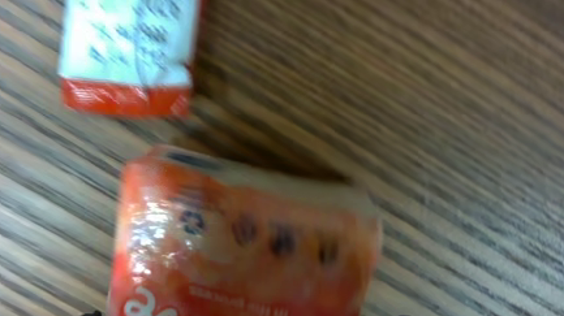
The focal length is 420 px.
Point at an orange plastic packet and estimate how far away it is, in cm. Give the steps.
Position in the image: (246, 242)
Endpoints: (112, 278), (361, 304)
Span in pixels = sqrt((361 - 112)^2 + (304 - 278)^2) = 250 px
True span ≈ 4.9 cm
Depth = focal length * true span / span in pixels = 420 * 4.9 / 250 = 8.2 cm
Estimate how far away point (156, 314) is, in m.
0.079
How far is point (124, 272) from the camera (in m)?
0.081
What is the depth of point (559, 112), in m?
0.097
